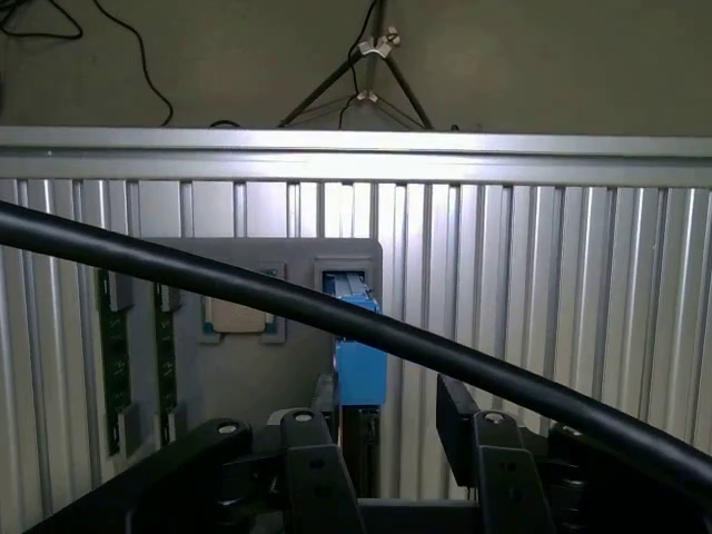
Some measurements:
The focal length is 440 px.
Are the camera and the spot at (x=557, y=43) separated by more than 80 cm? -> yep
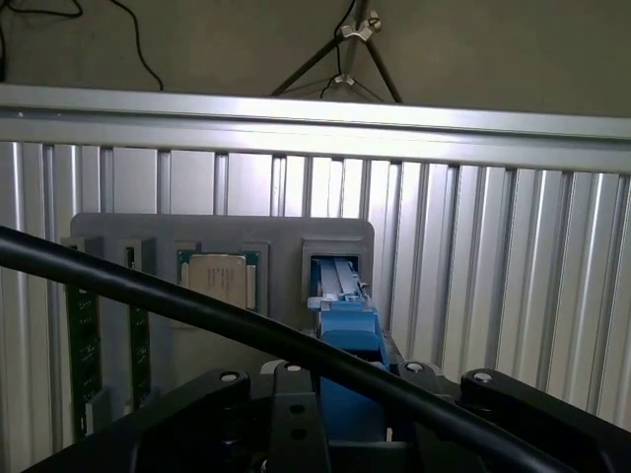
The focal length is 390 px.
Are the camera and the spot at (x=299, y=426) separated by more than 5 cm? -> yep
